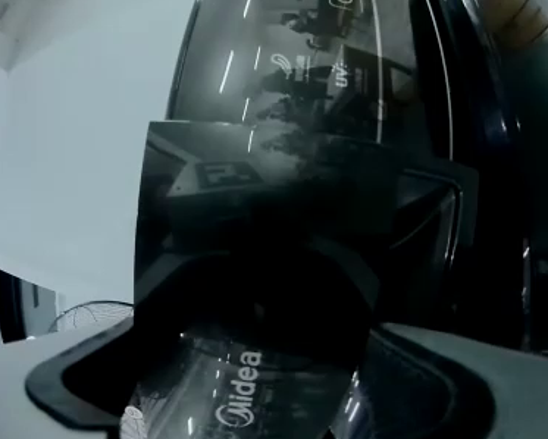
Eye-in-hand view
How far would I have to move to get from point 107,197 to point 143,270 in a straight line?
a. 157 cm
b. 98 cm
b.
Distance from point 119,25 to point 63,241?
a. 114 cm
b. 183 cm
a.
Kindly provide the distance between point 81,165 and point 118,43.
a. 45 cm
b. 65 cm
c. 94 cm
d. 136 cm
b.
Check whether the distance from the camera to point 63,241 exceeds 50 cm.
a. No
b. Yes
b.
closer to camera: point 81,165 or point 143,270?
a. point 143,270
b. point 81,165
a.
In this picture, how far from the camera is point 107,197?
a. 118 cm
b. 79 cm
b.
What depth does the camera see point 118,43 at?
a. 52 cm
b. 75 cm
b.
